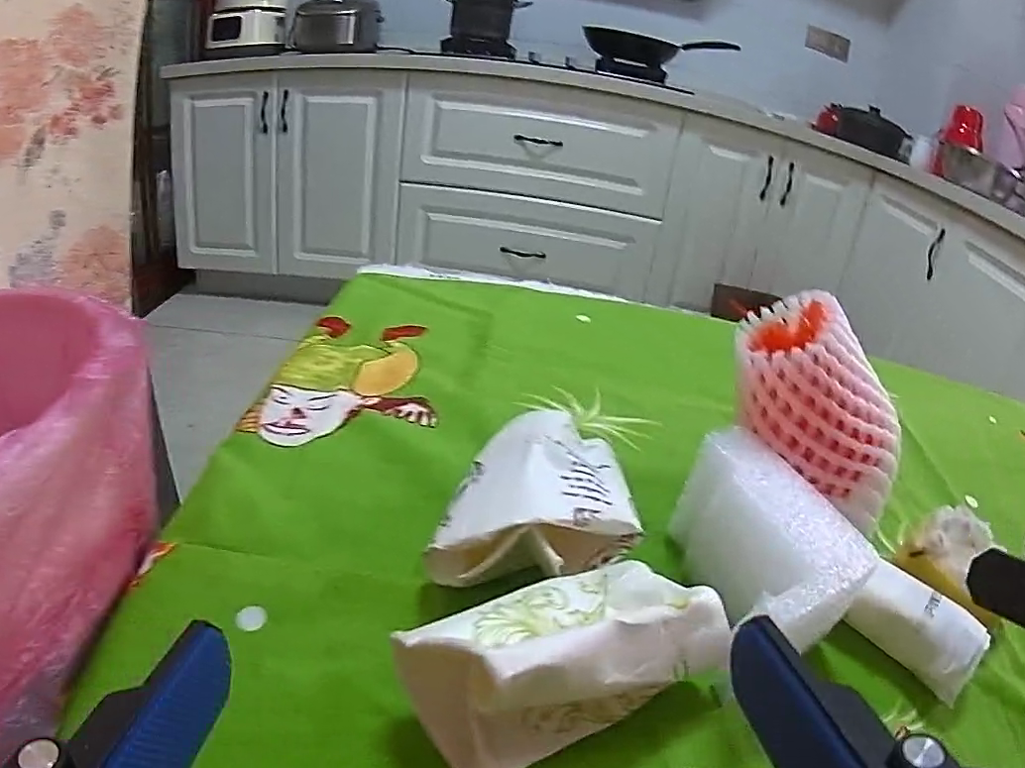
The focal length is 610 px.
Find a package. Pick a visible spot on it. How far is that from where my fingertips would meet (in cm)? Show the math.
Where the fingertips would meet: pixel (479, 616), depth ≈ 13.1 cm
Package: pixel (546, 498), depth ≈ 20.3 cm
Ahead = object depth − fingertip depth = 20.3 − 13.1 = 7.2 cm
Right of the fingertips ≈ 2.2 cm
Down from the fingertips ≈ -2.1 cm
Straight-line distance = √(ahead² + right² + down²) = √(7.2² + 2.2² + (-2.1)²) = 7.8 cm
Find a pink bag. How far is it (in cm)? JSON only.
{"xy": [51, 498], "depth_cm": 15.1}
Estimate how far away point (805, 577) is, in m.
0.17
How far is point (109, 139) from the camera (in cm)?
46.2
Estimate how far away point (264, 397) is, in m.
0.32
